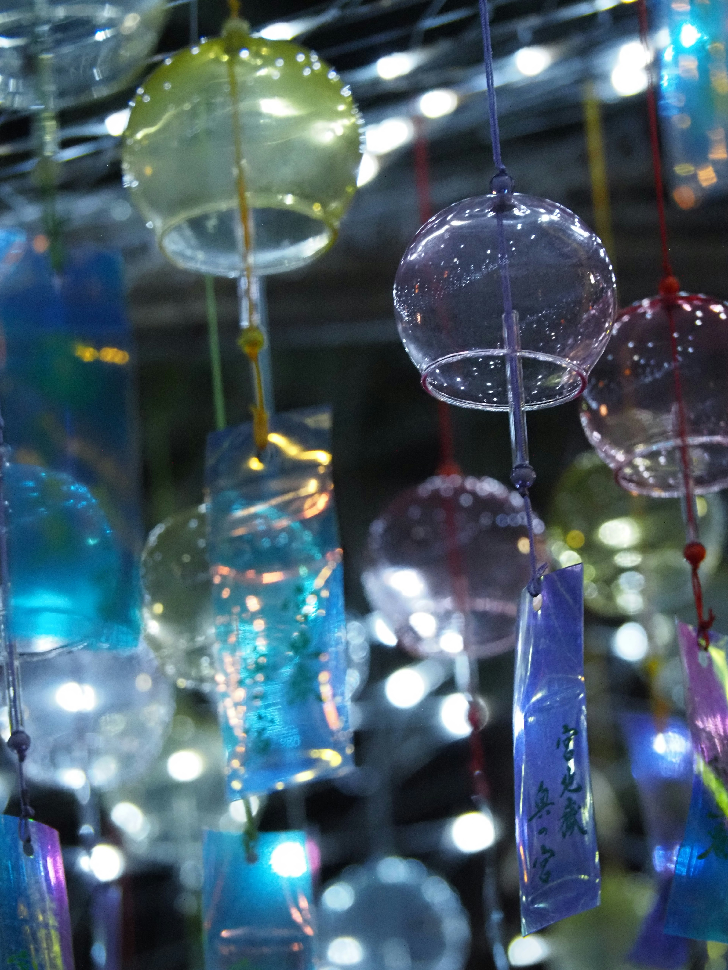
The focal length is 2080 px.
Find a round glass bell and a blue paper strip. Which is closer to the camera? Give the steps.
Round glass bell: at (250, 127), depth ≈ 72.9 cm
Blue paper strip: at (551, 759), depth ≈ 65.4 cm
Comparison: 65.4 < 72.9
Answer: blue paper strip
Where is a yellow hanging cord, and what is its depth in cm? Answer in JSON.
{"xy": [252, 330], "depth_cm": 75.9}
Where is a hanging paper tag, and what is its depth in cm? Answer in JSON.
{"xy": [277, 603], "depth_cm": 72.9}
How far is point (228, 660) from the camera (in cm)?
73.0
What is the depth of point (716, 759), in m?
0.696
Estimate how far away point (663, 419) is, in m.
0.752
